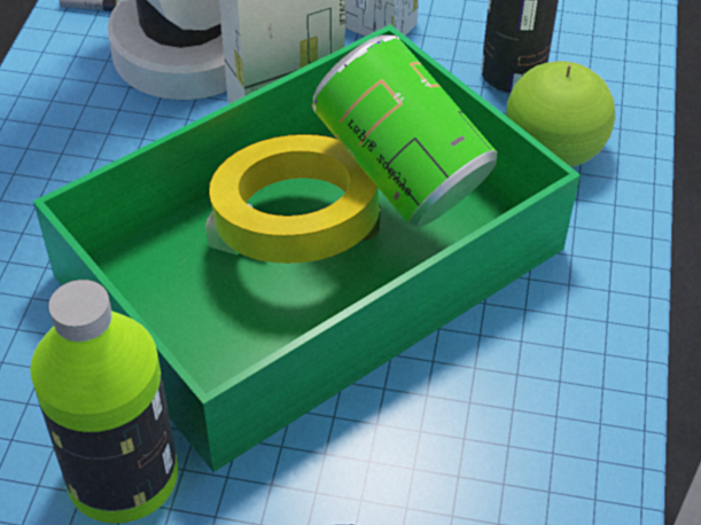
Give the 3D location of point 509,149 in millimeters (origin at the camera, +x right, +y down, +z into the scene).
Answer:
(112, -79, 861)

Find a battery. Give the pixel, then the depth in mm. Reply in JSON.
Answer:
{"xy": [88, 0], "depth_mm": 1036}

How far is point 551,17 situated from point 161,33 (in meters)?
0.30

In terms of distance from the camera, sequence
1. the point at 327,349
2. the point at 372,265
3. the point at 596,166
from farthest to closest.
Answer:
the point at 596,166
the point at 372,265
the point at 327,349

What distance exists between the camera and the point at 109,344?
635 mm

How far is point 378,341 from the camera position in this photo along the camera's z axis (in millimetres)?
781

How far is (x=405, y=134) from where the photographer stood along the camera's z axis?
30.43 inches

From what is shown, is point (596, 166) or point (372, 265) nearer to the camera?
point (372, 265)

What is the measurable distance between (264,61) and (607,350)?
32.5 cm

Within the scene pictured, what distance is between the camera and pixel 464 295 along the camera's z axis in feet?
2.69

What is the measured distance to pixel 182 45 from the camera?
0.96 m

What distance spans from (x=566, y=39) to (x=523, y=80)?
0.15m

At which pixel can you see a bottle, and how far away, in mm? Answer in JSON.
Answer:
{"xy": [104, 407], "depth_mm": 640}

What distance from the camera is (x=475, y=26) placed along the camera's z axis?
1.04 meters

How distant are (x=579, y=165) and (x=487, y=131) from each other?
97 millimetres

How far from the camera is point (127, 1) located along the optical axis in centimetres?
99.9

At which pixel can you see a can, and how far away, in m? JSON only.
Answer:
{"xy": [403, 130], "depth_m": 0.773}

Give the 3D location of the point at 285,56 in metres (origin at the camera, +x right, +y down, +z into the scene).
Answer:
(-0.049, -0.153, 0.911)

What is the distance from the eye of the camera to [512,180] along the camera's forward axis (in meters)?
0.88

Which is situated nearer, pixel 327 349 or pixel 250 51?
pixel 327 349
